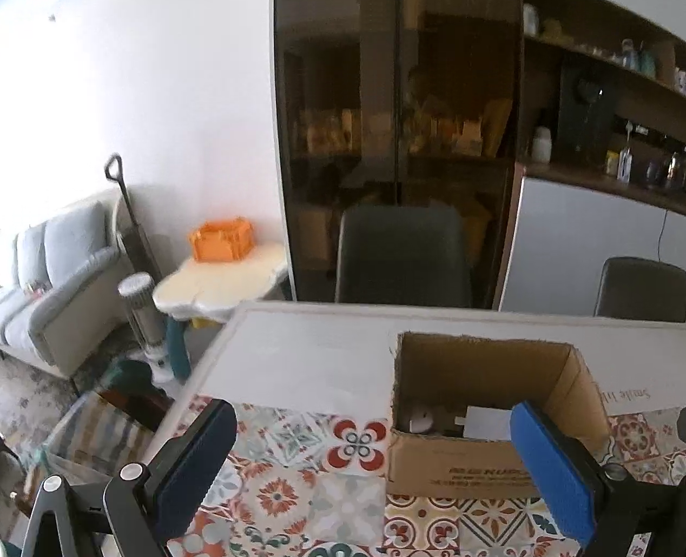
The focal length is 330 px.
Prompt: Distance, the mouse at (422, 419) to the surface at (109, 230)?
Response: Approx. 83 in.

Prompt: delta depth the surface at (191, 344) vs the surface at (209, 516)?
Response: Approx. 46 in.

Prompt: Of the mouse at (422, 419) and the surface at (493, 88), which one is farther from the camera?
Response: The surface at (493, 88).

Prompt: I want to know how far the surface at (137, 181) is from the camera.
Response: Approx. 67 in.

